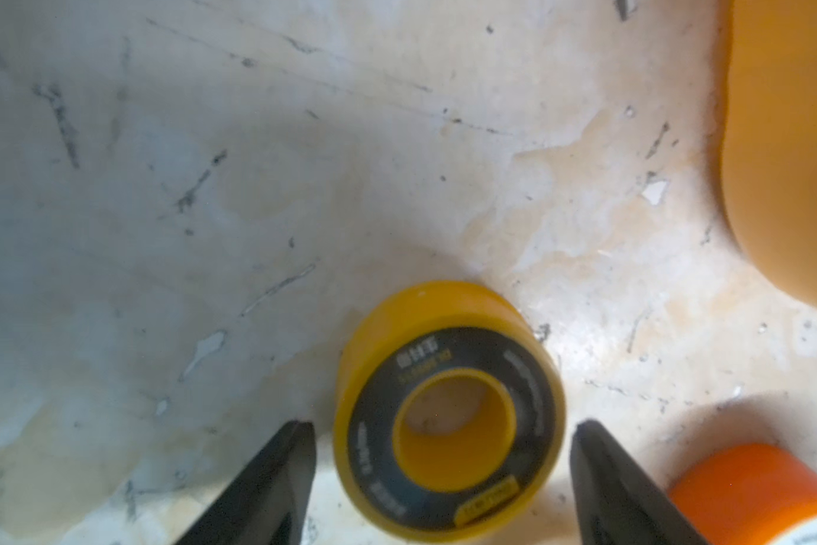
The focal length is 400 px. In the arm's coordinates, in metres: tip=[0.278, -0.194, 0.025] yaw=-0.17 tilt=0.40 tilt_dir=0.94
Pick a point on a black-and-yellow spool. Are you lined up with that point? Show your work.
Black-and-yellow spool: pixel (448, 412)
Going straight down, the gripper lands at: (443, 410)
Offset right in the picture ≈ 0.001 m
Offset up in the picture ≈ -0.001 m
Picture right, in the arm's axes = (cos(yaw), sin(yaw)) = (cos(-0.17), sin(-0.17)) = (0.986, -0.169)
Picture up, in the arm's axes = (-sin(yaw), cos(yaw)) = (0.169, 0.986)
Move = offset right × picture right + offset up × picture up = 0.001 × (0.986, -0.169) + (-0.001) × (0.169, 0.986) = (0.001, -0.001) m
Target = tip + move = (0.278, -0.194) + (0.001, -0.001) = (0.279, -0.195) m
Length of the move = √(0.001² + (-0.001)²) = 0.001 m
Lined up (within 0.02 m)? 0.001 < 0.02, so yes
